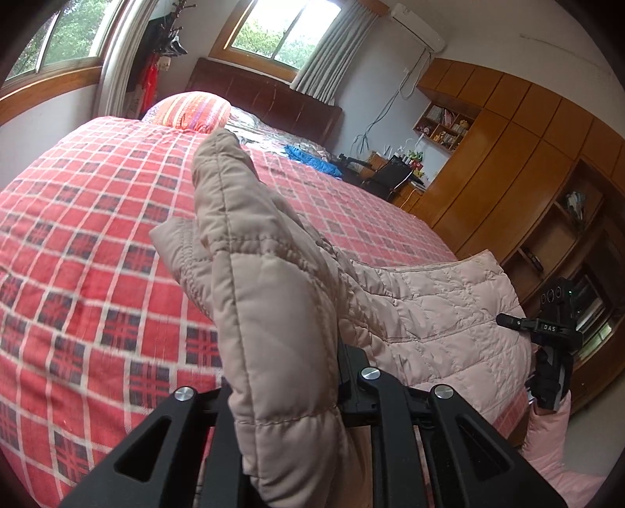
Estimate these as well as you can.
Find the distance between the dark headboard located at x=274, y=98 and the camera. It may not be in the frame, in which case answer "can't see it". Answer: Looks like 203 cm.
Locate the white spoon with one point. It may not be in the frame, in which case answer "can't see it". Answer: can't see it
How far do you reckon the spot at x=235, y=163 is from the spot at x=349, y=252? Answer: They're about 39 cm apart.
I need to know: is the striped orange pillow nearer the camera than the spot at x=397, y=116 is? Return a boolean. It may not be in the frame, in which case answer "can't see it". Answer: True.
